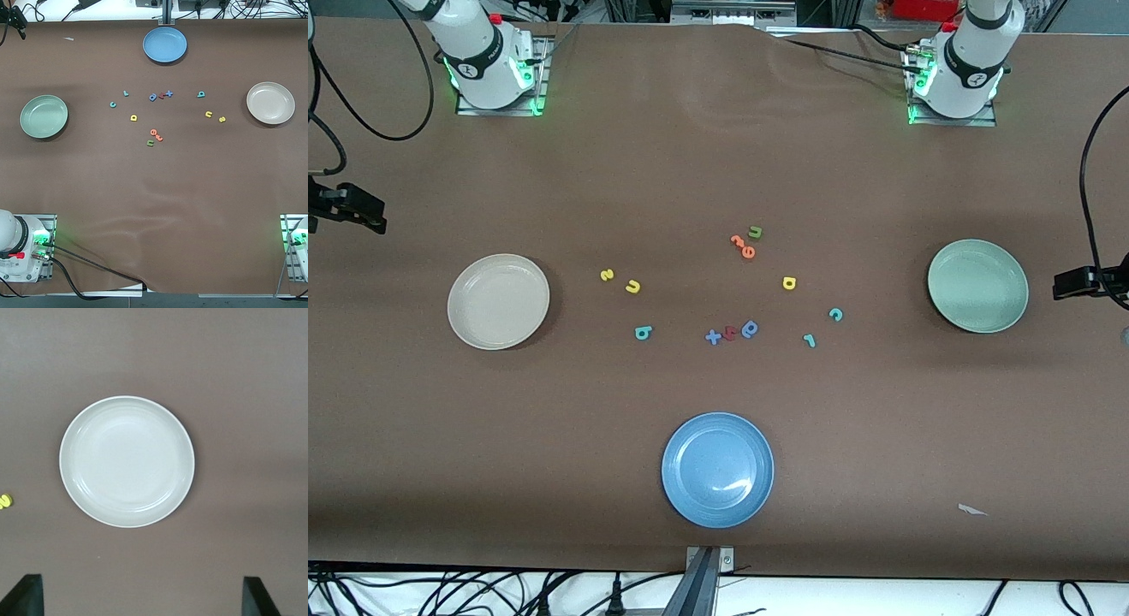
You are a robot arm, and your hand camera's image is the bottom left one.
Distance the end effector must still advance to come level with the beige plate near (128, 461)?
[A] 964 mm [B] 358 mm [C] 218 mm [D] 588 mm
B
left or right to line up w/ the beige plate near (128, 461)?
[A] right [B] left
B
